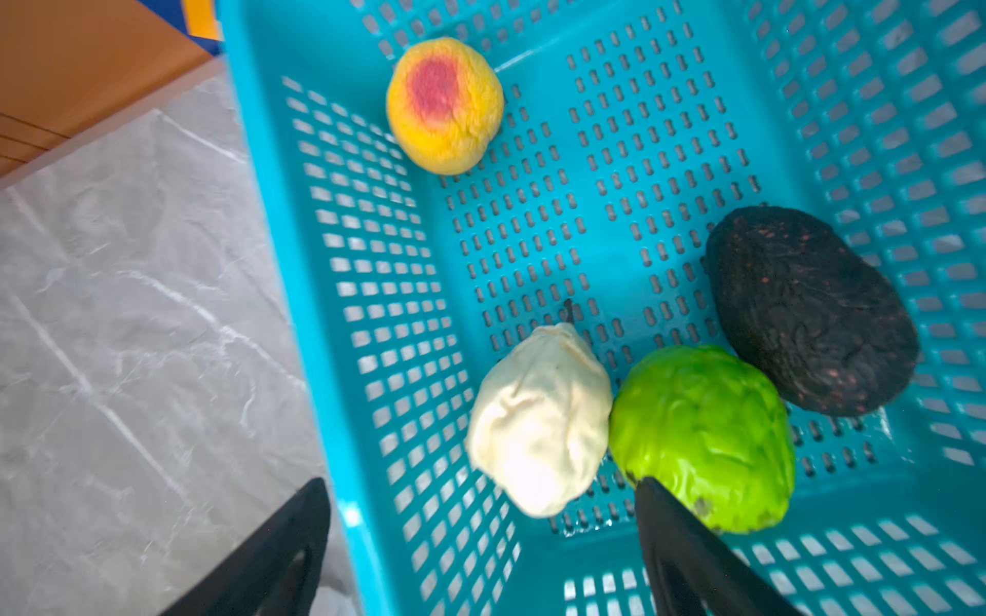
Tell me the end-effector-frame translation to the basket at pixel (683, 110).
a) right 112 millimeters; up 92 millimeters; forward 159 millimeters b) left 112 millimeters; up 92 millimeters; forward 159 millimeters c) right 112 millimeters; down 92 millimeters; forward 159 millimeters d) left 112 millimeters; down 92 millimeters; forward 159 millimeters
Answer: a) right 112 millimeters; up 92 millimeters; forward 159 millimeters
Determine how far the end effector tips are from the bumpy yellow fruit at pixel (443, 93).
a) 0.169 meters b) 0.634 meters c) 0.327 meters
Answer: a) 0.169 meters
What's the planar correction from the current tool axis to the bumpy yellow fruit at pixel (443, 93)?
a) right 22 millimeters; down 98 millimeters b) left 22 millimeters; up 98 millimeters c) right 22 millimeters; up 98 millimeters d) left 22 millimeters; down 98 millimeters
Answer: b) left 22 millimeters; up 98 millimeters
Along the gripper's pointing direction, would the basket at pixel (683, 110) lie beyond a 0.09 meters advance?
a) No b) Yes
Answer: b) Yes
